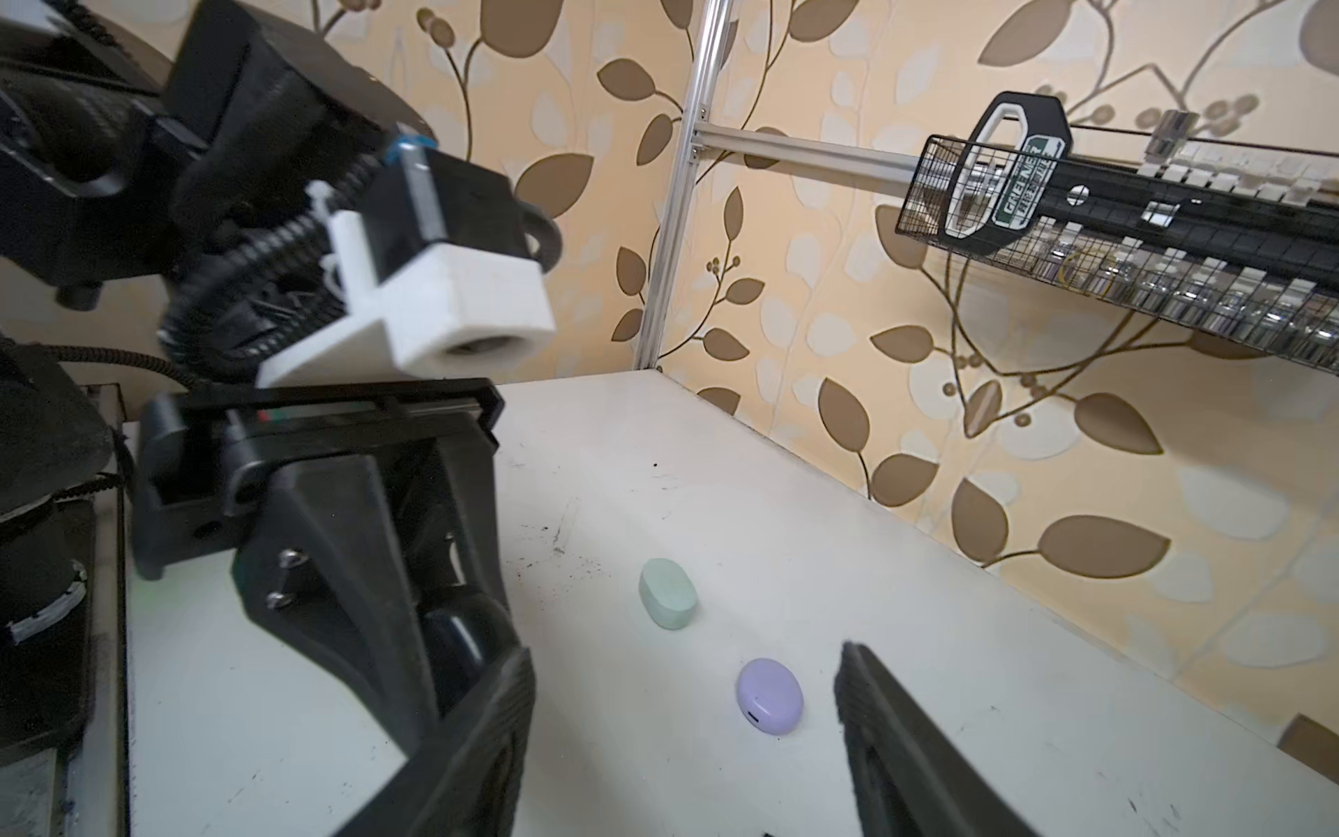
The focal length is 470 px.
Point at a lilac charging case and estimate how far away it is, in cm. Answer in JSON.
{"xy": [769, 692], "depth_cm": 34.1}
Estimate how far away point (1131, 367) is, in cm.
51.3
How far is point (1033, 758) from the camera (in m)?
0.37
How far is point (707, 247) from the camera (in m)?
0.88
